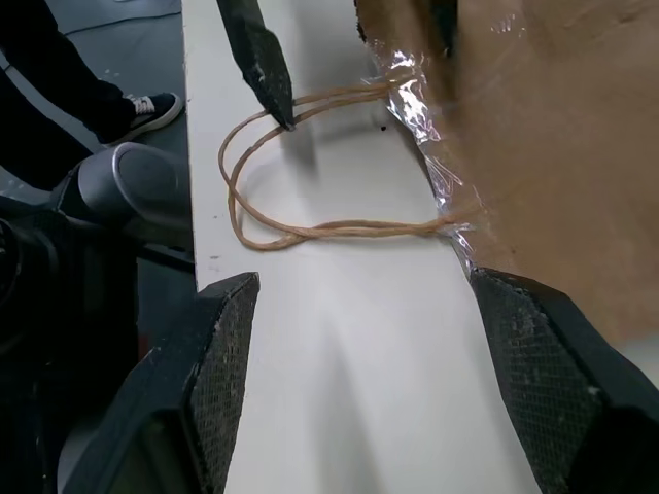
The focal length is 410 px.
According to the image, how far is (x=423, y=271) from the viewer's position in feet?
0.557

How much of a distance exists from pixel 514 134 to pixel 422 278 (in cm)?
6.9

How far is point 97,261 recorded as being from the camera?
0.338 m

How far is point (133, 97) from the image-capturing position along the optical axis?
1184 millimetres

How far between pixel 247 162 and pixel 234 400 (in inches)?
6.19

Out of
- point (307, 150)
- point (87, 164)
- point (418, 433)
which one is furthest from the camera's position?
point (87, 164)

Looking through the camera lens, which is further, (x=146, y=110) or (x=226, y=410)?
(x=146, y=110)

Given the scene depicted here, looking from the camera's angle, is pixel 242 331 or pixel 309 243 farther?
pixel 309 243

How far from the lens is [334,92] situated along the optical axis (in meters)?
0.217

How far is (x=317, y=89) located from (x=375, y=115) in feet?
0.132

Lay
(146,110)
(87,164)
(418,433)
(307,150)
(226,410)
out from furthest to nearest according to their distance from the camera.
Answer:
(146,110)
(87,164)
(307,150)
(418,433)
(226,410)

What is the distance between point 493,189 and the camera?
0.537 feet

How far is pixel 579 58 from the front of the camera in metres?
0.152

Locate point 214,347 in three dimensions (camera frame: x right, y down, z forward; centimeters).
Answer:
(-1.9, 1.7, 6.9)

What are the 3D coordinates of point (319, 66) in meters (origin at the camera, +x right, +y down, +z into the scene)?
(-0.002, -0.104, 0.233)

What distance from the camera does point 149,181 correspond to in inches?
15.25

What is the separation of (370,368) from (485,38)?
0.147 m

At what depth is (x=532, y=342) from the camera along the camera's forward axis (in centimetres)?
7.3

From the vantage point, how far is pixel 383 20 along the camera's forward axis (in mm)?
184

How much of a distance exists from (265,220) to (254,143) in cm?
5.0

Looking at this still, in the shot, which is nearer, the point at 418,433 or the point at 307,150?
the point at 418,433

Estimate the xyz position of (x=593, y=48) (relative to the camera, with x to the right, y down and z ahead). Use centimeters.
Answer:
(10.1, -7.4, 14.9)

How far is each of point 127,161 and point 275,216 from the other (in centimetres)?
25.2
